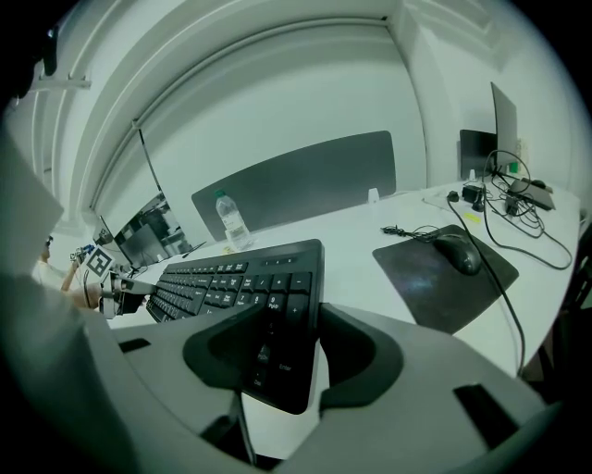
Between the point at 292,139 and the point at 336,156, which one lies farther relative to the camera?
the point at 292,139

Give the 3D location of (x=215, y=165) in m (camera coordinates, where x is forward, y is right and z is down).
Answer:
(0.673, -0.457, -0.393)

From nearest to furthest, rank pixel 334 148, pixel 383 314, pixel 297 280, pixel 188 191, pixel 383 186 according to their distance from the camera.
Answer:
1. pixel 297 280
2. pixel 383 314
3. pixel 334 148
4. pixel 383 186
5. pixel 188 191

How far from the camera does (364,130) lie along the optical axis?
567 mm

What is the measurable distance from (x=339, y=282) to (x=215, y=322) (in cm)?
22.3

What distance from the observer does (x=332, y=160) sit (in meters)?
0.420

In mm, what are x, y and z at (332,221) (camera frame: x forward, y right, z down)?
(455, 121, -45)

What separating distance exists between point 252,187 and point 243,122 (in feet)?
1.411

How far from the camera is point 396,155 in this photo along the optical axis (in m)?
0.562

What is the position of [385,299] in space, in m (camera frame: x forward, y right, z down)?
(0.184, 0.138, 0.100)

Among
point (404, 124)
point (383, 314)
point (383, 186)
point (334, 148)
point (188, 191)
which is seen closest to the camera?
point (383, 314)

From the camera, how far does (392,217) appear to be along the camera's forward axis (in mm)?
367

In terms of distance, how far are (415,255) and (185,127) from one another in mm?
1160

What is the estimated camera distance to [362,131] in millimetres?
573

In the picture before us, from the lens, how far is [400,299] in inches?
6.78

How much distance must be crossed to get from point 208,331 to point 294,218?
0.490 metres

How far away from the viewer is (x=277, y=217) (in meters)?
0.528

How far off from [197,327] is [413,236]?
1.278 feet

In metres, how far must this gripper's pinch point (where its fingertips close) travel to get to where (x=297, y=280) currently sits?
0.019

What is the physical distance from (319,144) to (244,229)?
37.0cm

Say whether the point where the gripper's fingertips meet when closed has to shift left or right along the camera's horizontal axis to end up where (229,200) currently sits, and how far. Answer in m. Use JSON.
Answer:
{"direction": "left", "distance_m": 0.203}

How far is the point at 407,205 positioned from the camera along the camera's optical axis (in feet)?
1.296

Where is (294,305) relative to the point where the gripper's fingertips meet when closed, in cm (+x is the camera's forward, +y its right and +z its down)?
(-0.1, 0.6, 0.3)

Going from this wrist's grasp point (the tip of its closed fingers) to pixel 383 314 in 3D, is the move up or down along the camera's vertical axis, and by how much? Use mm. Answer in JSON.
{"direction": "down", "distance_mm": 61}

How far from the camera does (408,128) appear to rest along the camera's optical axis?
52.7 cm

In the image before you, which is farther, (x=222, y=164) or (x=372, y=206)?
(x=222, y=164)
